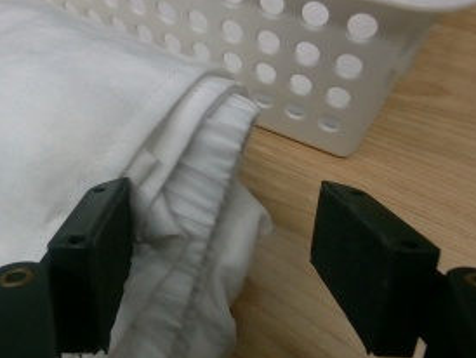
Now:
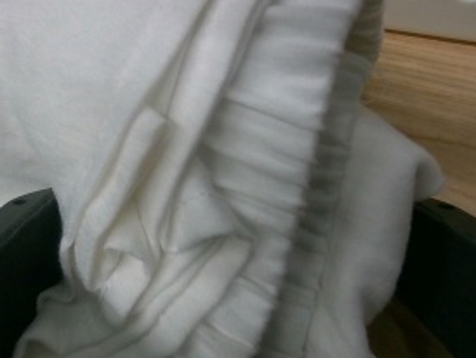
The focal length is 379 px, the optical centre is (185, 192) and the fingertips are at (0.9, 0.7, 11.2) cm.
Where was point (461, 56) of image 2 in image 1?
[291, 149]
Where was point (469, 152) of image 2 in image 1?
[291, 211]
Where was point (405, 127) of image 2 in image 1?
[257, 192]
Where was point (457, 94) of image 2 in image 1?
[288, 173]
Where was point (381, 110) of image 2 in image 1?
[243, 177]
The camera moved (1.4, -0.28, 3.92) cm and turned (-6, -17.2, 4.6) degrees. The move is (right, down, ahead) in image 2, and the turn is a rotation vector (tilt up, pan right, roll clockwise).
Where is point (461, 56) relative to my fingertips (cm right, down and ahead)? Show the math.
In image 1: (291, 149)
Lens distortion: small, but the parallax is too slight for a reliable depth
Depth ≈ 11.4 cm
Right of the camera = (x − centre x) × depth ÷ focal length = (461 − 185) × 11.4 ÷ 379 = 8.3 cm
Down from the camera = (y − centre y) × depth ÷ focal length = (56 − 192) × 11.4 ÷ 379 = -4.1 cm
From the fingertips = (right, down, depth) − fingertips = (8.3, -4.1, 11.4) − (0.9, 0.7, 11.2) = (7.4, -4.8, 0.2) cm
Between the fingers? no
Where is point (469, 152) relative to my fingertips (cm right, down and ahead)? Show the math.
In image 1: (291, 211)
Lens distortion: small, but the parallax is too slight for a reliable depth
Depth ≈ 10.2 cm
Right of the camera = (x − centre x) × depth ÷ focal length = (469 − 185) × 10.2 ÷ 379 = 7.6 cm
Down from the camera = (y − centre y) × depth ÷ focal length = (152 − 192) × 10.2 ÷ 379 = -1.1 cm
From the fingertips = (right, down, depth) − fingertips = (7.6, -1.1, 10.2) − (0.9, 0.7, 11.2) = (6.7, -1.8, -1.0) cm
Between the fingers? no
